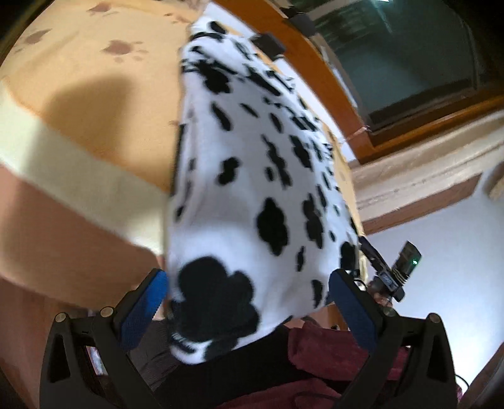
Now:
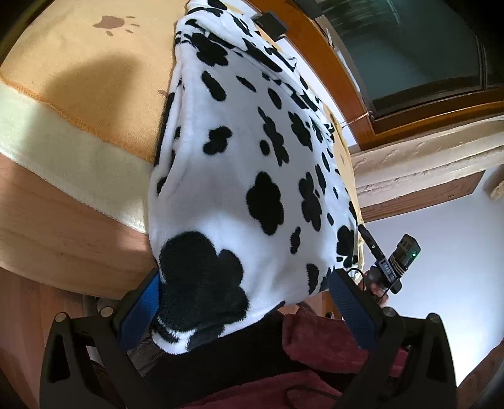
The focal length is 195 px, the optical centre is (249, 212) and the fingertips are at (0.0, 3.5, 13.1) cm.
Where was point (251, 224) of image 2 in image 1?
[260, 247]
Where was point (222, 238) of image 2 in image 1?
[235, 261]
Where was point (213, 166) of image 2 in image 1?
[226, 196]
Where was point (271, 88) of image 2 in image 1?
[272, 113]
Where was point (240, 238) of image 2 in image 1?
[251, 260]
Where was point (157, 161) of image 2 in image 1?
[174, 192]
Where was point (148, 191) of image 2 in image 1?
[166, 219]
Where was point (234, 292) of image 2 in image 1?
[246, 309]
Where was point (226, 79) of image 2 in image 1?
[232, 107]
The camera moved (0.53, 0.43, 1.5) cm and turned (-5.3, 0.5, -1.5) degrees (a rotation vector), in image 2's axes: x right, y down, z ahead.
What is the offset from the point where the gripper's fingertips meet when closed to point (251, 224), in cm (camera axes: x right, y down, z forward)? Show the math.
Match in image 1: (260, 247)
Lens distortion: small
Corrected for the turn = (260, 247) rotated by (5.3, -0.5, 1.5) degrees = (257, 229)
Shift in x = 257 − 251 = 6 px, too small to triangulate
Estimated depth ≈ 14.4 cm
Right of the camera = (x − centre x) × depth ÷ focal length = (251 − 249) × 14.4 ÷ 195 = 0.1 cm
Down from the camera = (y − centre y) × depth ÷ focal length = (224 − 212) × 14.4 ÷ 195 = 0.9 cm
Offset = (right, down, depth) − fingertips = (0.1, 0.9, 14.4) − (0.0, 3.5, 13.1) = (0.1, -2.6, 1.3) cm
Would the fingertips close on that exact spot? no
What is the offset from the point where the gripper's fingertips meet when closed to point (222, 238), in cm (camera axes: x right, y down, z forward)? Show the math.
Match in image 1: (235, 261)
Lens distortion: small
Corrected for the turn = (235, 261) rotated by (5.3, -0.5, 1.5) degrees = (233, 242)
Shift in x = 233 − 222 = 11 px
Pixels from centre = 233 − 249 = -16 px
Depth = (focal length × move right − pixels from centre × move ahead) ÷ shift = (195 × 0.53 − (-16) × 1.5) ÷ 11 = (103.35 − (-24)) ÷ 11 = 127.35 ÷ 11 = 11.6 cm
Right of the camera = (x − centre x) × depth ÷ focal length = (222 − 249) × 11.6 ÷ 195 = -1.6 cm
Down from the camera = (y − centre y) × depth ÷ focal length = (238 − 212) × 11.6 ÷ 195 = 1.5 cm
Offset = (right, down, depth) − fingertips = (-1.6, 1.5, 11.6) − (0.0, 3.5, 13.1) = (-1.6, -2.0, -1.5) cm
Would the fingertips close on that exact spot? no
